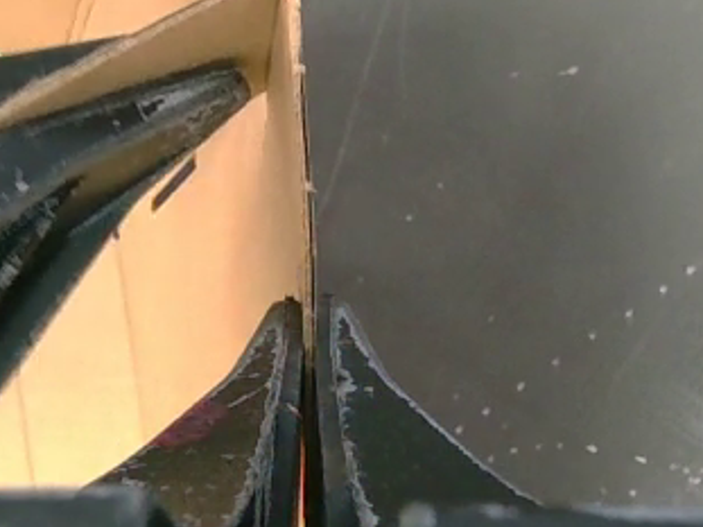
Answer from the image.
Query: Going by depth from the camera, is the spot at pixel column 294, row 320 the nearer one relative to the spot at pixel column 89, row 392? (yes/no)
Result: Yes.
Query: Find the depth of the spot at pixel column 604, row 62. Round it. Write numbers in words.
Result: Thirty centimetres.
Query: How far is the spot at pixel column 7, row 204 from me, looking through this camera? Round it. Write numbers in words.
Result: Twelve centimetres.
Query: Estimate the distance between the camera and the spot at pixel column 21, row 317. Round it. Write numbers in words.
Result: Sixteen centimetres.
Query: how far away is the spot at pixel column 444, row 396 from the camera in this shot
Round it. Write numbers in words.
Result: Thirty-two centimetres.
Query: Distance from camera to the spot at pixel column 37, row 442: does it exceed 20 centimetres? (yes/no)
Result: Yes.
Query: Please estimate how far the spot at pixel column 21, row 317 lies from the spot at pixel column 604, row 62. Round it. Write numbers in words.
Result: Twenty-two centimetres.
